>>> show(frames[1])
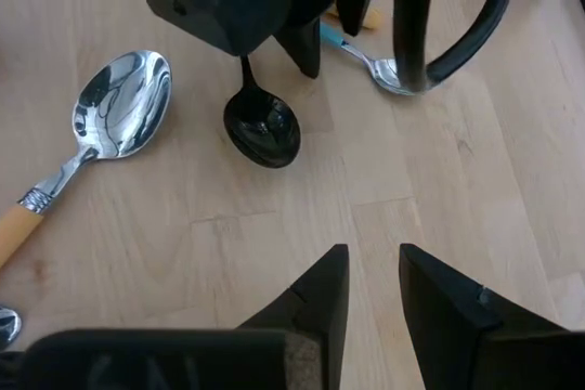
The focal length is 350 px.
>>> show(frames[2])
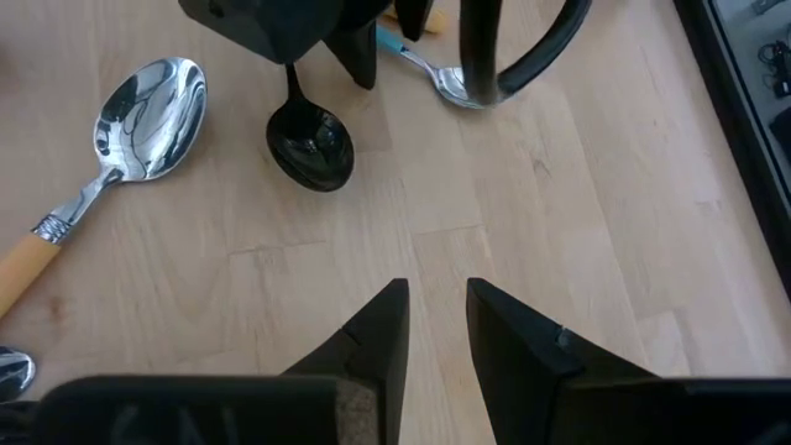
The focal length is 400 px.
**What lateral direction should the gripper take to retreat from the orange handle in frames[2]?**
right

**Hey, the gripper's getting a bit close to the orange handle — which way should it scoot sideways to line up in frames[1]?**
left

